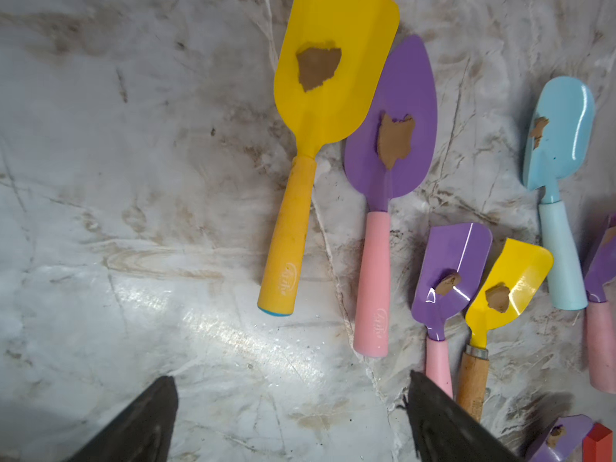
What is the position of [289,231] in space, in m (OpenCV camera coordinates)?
(-0.013, 0.001, 0.171)

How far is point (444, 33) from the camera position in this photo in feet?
0.699

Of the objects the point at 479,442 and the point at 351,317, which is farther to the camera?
the point at 351,317

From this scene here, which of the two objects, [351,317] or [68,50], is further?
[351,317]

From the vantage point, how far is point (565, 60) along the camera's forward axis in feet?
0.833

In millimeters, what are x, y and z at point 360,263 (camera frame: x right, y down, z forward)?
(43, 26, 220)

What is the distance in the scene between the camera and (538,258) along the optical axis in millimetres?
253

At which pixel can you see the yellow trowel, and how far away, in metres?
[326, 80], 0.179 metres

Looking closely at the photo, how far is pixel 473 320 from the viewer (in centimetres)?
26.0

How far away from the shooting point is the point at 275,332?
0.205m

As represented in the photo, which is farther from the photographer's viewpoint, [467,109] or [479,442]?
[467,109]

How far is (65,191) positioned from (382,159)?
211mm

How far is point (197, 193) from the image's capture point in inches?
6.78

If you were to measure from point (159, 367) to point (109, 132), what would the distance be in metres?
0.153

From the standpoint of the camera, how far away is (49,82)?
0.458 ft

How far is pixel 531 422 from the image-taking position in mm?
324

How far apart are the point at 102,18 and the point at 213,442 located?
0.930 ft

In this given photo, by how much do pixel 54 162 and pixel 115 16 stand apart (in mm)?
86
